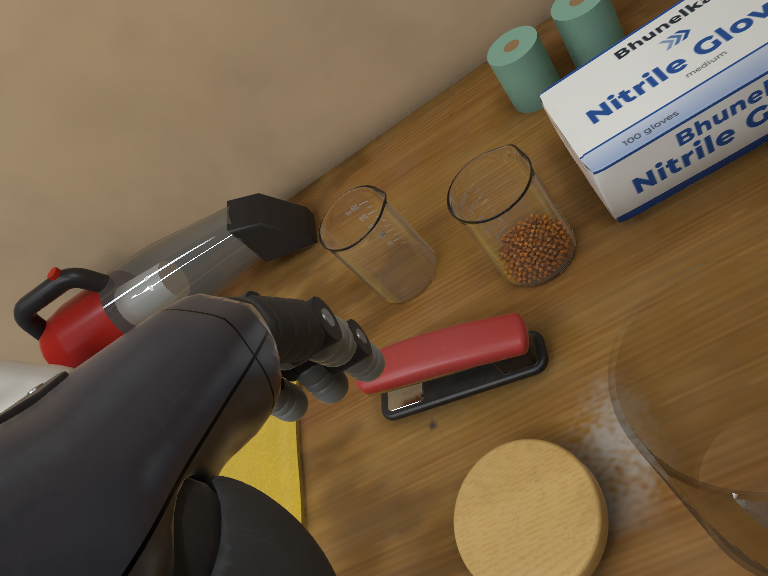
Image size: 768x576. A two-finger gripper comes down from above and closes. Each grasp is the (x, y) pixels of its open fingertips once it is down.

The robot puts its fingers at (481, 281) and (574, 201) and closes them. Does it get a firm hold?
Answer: No

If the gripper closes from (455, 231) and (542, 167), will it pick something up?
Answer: Yes

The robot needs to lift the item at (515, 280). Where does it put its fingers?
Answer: [[457, 241], [553, 173]]

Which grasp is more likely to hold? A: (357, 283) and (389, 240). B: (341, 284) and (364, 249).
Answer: B

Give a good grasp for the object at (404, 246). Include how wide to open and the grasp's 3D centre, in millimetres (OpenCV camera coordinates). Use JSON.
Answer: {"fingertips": [[351, 282], [414, 211]], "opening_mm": 83, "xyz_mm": [-1, -36, 550]}

